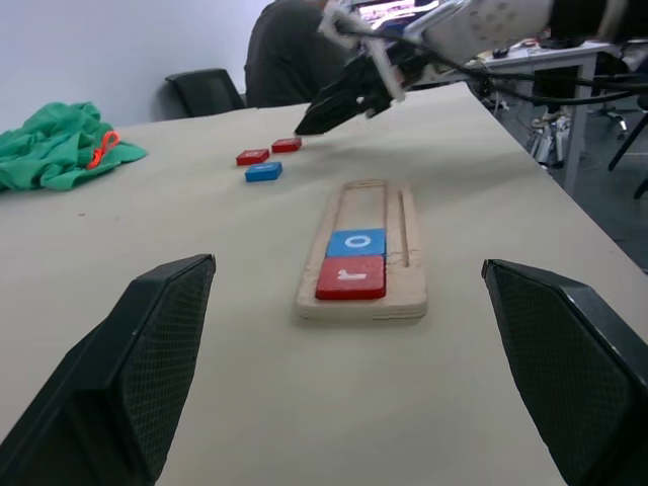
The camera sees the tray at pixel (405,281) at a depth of 183 mm.
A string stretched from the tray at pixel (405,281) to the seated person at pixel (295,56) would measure 901 mm.
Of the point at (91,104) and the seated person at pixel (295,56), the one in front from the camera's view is the point at (91,104).
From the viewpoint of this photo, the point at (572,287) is 73 mm away.
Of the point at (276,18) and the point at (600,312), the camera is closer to the point at (600,312).
